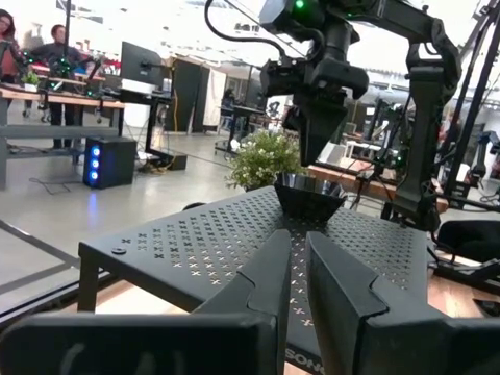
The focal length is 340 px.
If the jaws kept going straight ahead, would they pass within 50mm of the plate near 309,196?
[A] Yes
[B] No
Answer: B
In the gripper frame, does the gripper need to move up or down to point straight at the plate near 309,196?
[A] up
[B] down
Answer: B
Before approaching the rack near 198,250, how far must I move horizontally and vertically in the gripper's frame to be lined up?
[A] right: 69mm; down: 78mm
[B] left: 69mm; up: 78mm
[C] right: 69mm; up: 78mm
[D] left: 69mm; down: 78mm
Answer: D
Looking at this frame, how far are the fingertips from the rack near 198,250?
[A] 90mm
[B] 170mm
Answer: B
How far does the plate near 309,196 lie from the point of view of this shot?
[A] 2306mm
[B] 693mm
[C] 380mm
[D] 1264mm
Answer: C
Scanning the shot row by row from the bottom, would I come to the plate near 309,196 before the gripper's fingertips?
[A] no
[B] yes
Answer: A
